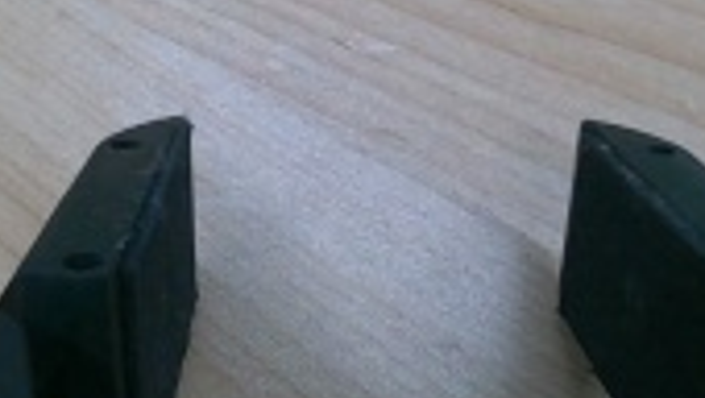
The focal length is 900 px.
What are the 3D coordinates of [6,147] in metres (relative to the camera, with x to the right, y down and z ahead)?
(-0.046, -0.007, 0.117)

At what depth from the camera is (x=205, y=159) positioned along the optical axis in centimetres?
11.8

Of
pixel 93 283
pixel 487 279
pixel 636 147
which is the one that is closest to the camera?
pixel 93 283

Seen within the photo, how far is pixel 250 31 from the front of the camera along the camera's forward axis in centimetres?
12.8

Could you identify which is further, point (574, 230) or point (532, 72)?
point (532, 72)

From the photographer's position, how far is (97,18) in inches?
5.02

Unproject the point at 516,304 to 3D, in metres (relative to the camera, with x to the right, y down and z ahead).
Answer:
(0.020, 0.013, 0.111)

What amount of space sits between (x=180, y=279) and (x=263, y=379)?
0.075 ft

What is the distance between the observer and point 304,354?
10.7 cm

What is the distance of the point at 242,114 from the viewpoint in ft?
0.40

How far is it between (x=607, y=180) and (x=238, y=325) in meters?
0.05

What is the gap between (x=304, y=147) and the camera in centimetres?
11.9

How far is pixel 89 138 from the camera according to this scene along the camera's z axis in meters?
0.12

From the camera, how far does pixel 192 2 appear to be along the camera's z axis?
0.13 metres

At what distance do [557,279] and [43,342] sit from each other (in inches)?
2.62

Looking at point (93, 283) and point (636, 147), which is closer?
point (93, 283)

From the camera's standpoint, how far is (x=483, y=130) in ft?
0.40

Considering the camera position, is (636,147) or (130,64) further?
(130,64)

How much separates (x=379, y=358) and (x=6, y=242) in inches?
1.91

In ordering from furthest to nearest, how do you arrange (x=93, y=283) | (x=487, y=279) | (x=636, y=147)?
1. (x=487, y=279)
2. (x=636, y=147)
3. (x=93, y=283)

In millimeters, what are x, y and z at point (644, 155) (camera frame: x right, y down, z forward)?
(28, -4, 88)
